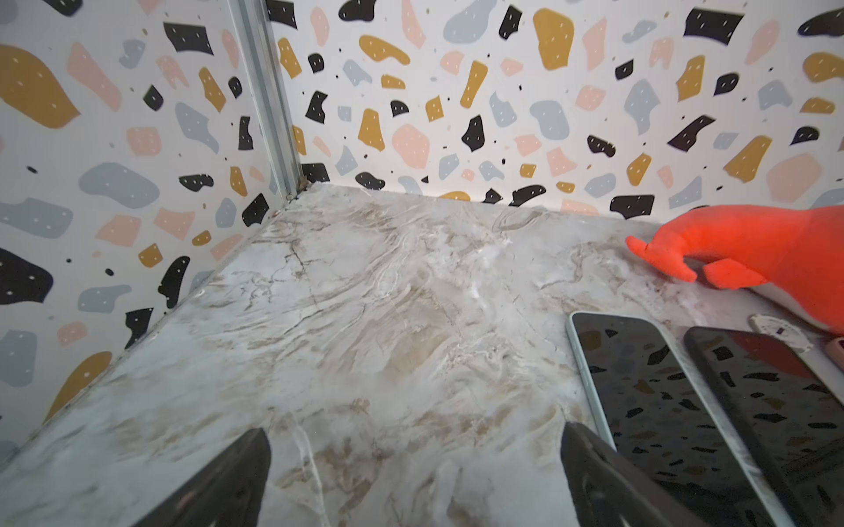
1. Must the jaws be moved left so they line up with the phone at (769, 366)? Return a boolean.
false
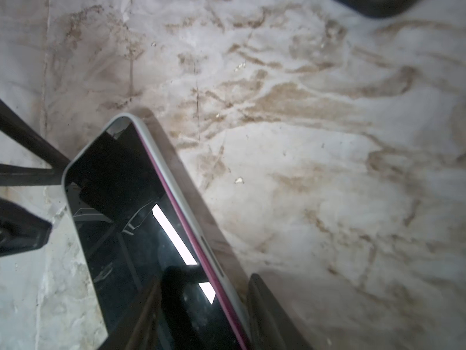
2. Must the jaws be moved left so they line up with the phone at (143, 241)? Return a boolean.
true
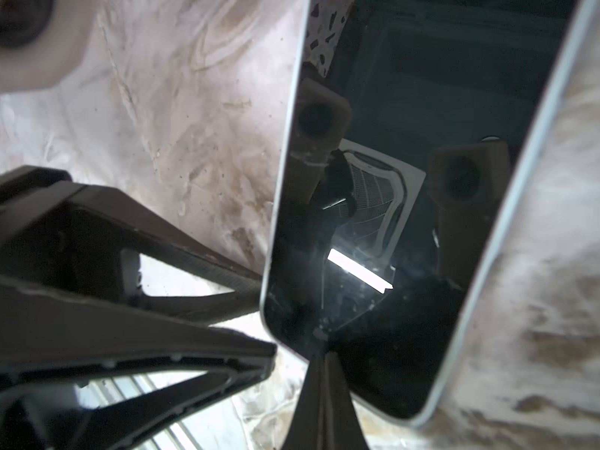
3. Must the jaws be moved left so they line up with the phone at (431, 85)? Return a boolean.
false
